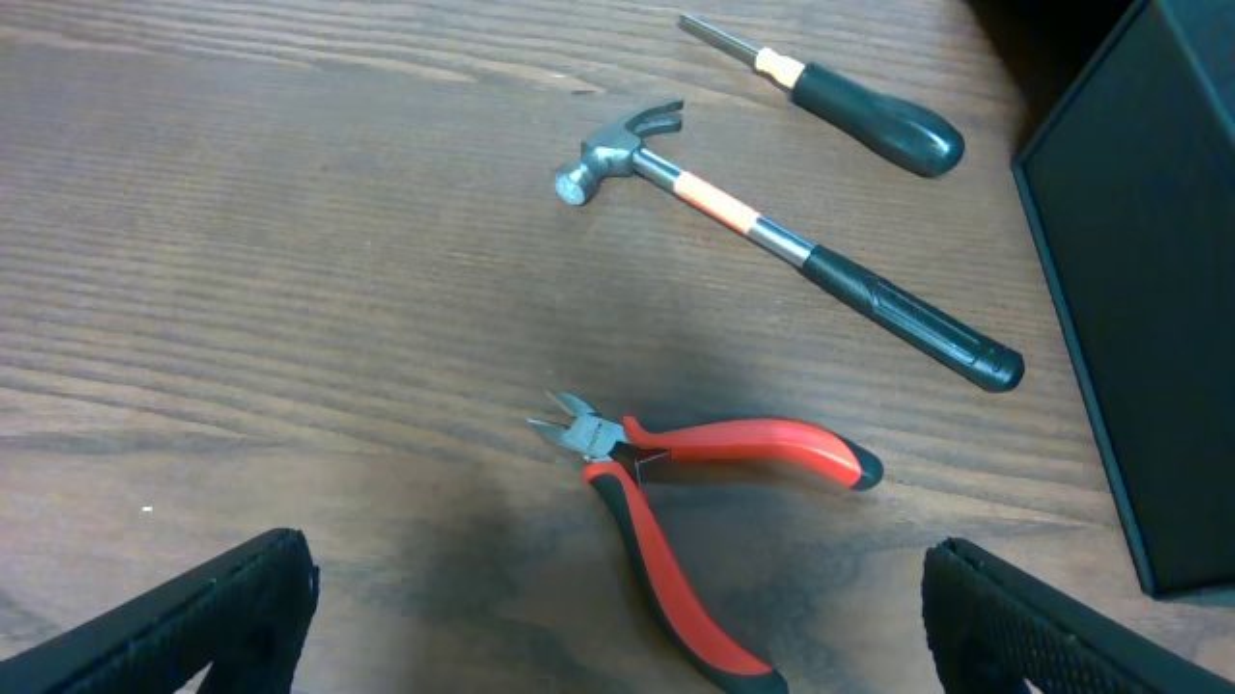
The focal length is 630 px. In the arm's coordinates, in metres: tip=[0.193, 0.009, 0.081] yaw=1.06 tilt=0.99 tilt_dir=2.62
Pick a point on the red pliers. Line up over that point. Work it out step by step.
Red pliers: at (614, 444)
Going straight down, the gripper lands at: (610, 637)
Gap right in the image ≈ 0.000 m
Gap up in the image ≈ 0.053 m
Image right, in the arm's axes = (cos(yaw), sin(yaw)) = (cos(1.06), sin(1.06)) = (0.489, 0.872)
Image up, in the arm's axes = (-sin(yaw), cos(yaw)) = (-0.872, 0.489)
Move = gap right · image right + gap up · image up = 0.000 · (0.489, 0.872) + 0.053 · (-0.872, 0.489) = (-0.046, 0.026) m
New position = tip + move = (0.193, 0.009) + (-0.046, 0.026) = (0.147, 0.035) m
Distance to move = √((-0.046)² + 0.026²) = 0.053 m
Lined up already (within 0.02 m)? 0.053 ≥ 0.02, so no
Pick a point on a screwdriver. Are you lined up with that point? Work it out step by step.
Screwdriver: at (907, 133)
Going straight down, the gripper lands at: (610, 637)
Gap right in the image ≈ 0.118 m
Gap up in the image ≈ 0.189 m
Image right, in the arm's axes = (cos(yaw), sin(yaw)) = (cos(1.06), sin(1.06)) = (0.489, 0.872)
Image up, in the arm's axes = (-sin(yaw), cos(yaw)) = (-0.872, 0.489)
Move = gap right · image right + gap up · image up = 0.118 · (0.489, 0.872) + 0.189 · (-0.872, 0.489) = (-0.107, 0.195) m
New position = tip + move = (0.193, 0.009) + (-0.107, 0.195) = (0.086, 0.204) m
Distance to move = √((-0.107)² + 0.195²) = 0.222 m
Lined up (within 0.02 m)? 0.222 ≥ 0.02, so no
